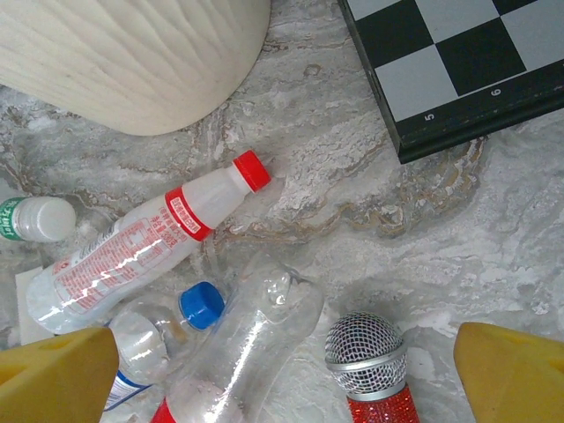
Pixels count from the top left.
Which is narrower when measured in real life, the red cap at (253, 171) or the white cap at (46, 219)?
The red cap.
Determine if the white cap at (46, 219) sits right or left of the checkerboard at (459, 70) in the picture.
Left.
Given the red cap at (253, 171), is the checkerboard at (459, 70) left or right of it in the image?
Right.
